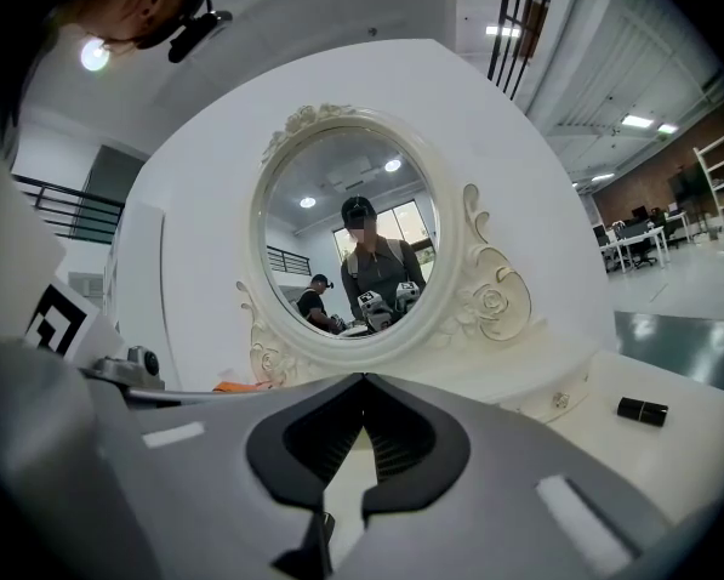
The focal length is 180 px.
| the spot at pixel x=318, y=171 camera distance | 0.470 metres |
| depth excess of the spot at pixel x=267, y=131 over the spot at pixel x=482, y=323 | 0.234 metres |
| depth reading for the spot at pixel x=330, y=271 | 0.468 metres |
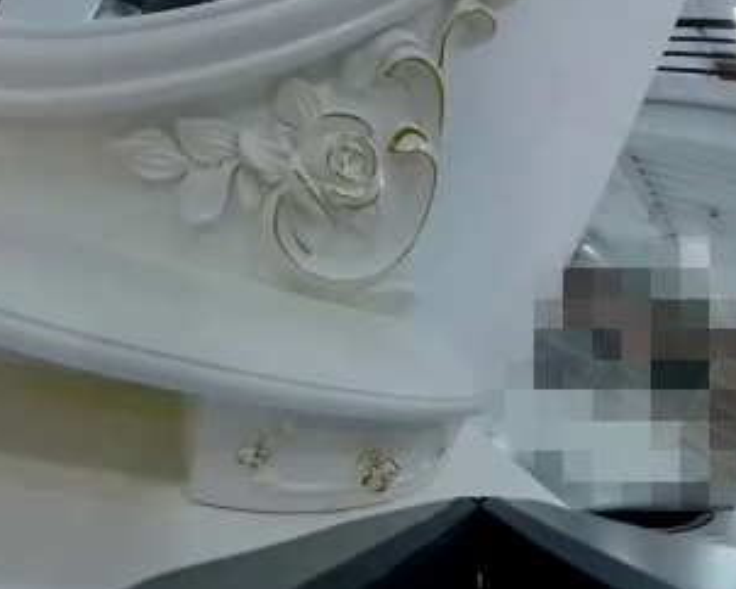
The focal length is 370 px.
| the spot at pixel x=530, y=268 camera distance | 0.438 metres |
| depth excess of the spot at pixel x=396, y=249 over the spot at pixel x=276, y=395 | 0.146 metres |
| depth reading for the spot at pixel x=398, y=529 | 0.084 metres |
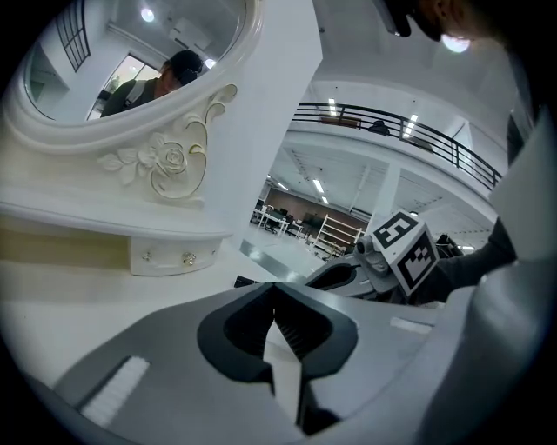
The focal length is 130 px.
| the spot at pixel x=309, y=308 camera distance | 0.067 metres |
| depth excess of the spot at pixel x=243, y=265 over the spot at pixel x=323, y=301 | 0.255 metres |
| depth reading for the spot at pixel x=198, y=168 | 0.255 metres |
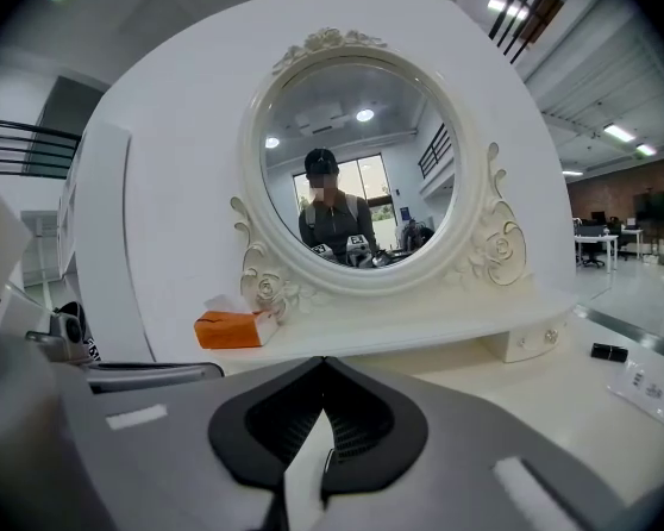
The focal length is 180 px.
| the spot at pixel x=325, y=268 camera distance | 0.342 metres |
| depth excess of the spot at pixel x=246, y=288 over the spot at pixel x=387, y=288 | 0.058 metres |
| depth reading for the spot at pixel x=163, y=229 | 0.485 metres |
